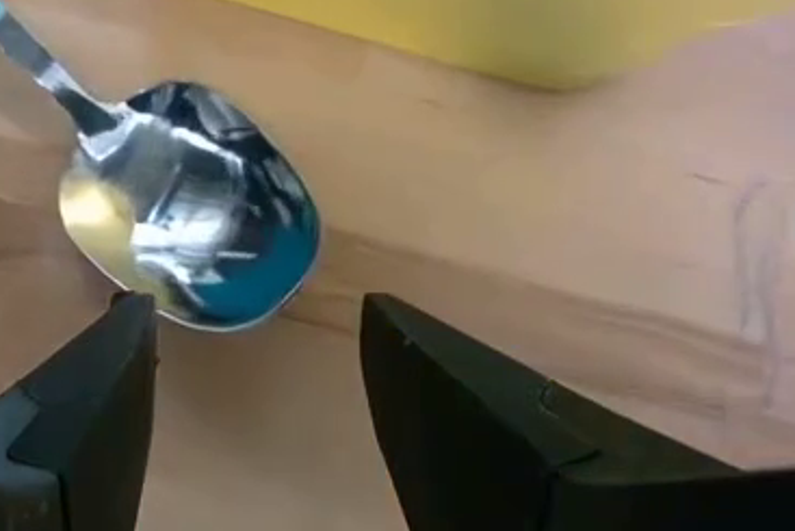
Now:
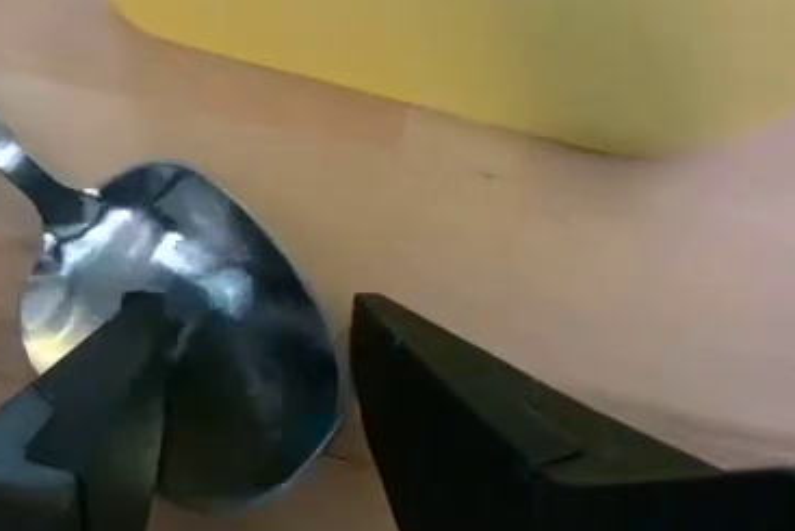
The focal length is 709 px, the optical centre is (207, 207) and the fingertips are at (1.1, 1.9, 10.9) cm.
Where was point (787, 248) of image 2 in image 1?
[671, 167]
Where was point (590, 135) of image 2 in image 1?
[510, 69]
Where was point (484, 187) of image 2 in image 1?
[429, 112]
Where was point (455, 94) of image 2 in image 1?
[412, 37]
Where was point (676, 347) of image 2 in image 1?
[576, 244]
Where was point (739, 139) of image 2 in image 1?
[640, 77]
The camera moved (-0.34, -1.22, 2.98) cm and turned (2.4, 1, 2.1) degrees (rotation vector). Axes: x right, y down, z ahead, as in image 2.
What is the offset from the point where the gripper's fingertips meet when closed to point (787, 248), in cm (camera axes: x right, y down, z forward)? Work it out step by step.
Match in image 1: (671, 167)
Lens distortion: small
With the camera's turn undone = (671, 167) rotated by (-2.4, -1, -2.1) degrees = (651, 180)
Parallax in x = 651 - 787 = -136 px
Pixels from centre = 651 - 207 = 444 px
Depth = (focal length · move right - pixels from centre · move ahead) / parallax = (709 · (-0.34) - 444 · 2.98) / (-136) = (-241.06 - 1323.12) / (-136) = -1564.18 / (-136) = 11.5 cm
Right of the camera ≈ 9.6 cm
Down from the camera ≈ 0.7 cm
Offset = (right, down, depth) - fingertips = (9.6, 0.7, 11.5) - (1.1, 1.9, 10.9) = (8.5, -1.2, 0.6) cm
Would the fingertips close on that exact spot? no
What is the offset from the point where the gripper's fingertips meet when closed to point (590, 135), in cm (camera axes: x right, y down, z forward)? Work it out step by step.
Match in image 1: (510, 69)
Lens distortion: small
With the camera's turn undone = (510, 69) rotated by (-2.4, -1, -2.1) degrees = (489, 90)
Parallax in x = 489 - 590 = -101 px
Pixels from centre = 489 - 207 = 282 px
Depth = (focal length · move right - pixels from centre · move ahead) / parallax = (709 · (-0.34) - 282 · 2.98) / (-101) = (-241.06 - 840.36) / (-101) = -1081.42 / (-101) = 10.7 cm
Right of the camera = (x - centre x) · depth / focal length = (590 - 207) · 10.7 / 709 = 5.8 cm
Down from the camera = (y - centre y) · depth / focal length = (135 - 207) · 10.7 / 709 = -1.1 cm
Offset = (right, down, depth) - fingertips = (5.8, -1.1, 10.7) - (1.1, 1.9, 10.9) = (4.7, -3.0, -0.2) cm
Would the fingertips close on that exact spot? no
